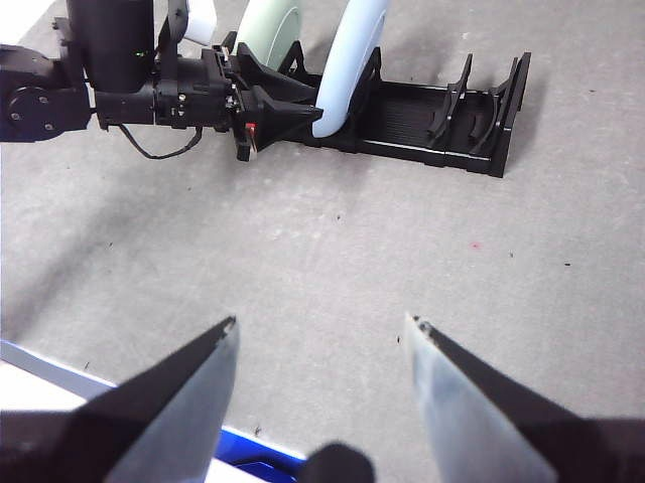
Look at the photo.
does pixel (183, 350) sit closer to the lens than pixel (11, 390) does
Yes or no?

yes

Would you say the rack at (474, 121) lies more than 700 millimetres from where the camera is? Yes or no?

no

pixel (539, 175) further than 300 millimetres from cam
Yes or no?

yes

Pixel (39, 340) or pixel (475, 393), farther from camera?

pixel (39, 340)

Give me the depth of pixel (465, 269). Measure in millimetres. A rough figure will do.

around 478 millimetres

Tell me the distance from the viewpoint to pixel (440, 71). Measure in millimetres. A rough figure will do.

around 622 millimetres

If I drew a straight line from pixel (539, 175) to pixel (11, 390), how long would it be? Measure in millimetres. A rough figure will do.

around 647 millimetres

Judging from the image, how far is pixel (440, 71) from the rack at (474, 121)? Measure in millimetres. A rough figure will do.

around 109 millimetres

